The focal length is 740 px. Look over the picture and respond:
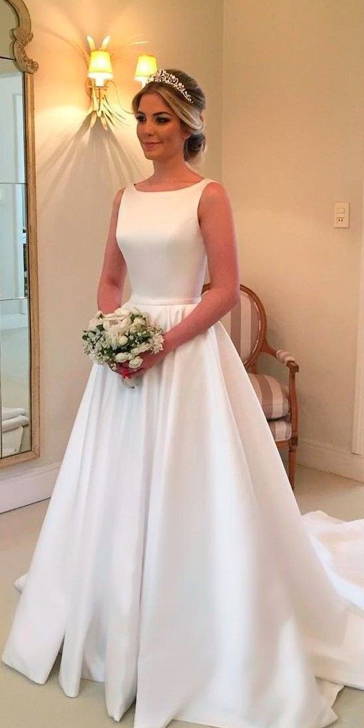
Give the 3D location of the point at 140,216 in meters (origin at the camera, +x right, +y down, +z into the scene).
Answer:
(-0.12, -0.43, 2.18)

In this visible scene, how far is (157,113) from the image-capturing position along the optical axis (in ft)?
6.99

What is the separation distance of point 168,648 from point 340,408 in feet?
7.45

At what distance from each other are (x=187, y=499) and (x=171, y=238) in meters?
0.74

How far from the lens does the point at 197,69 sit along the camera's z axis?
4.12 meters

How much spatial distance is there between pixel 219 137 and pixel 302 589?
2.89 meters

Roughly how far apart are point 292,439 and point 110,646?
1940mm

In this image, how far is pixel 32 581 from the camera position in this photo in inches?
89.3

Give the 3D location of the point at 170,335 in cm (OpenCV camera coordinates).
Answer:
(-3, -8, 210)

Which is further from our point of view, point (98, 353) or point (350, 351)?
point (350, 351)

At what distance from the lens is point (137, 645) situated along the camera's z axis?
203 centimetres

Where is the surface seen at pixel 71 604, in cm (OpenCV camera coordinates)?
(-32, 70, 216)

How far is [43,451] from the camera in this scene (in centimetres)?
367

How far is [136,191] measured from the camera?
226cm

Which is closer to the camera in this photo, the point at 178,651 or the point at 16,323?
the point at 178,651

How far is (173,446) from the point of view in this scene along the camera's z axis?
6.72ft

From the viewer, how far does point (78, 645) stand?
2093 mm

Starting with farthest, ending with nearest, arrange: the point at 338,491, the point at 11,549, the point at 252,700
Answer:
1. the point at 338,491
2. the point at 11,549
3. the point at 252,700

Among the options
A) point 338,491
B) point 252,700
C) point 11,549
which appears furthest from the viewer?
point 338,491

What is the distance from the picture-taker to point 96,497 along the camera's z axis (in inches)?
84.9

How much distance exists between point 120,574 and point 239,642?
37cm

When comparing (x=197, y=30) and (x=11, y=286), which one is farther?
(x=197, y=30)

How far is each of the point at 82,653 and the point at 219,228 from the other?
4.20 ft
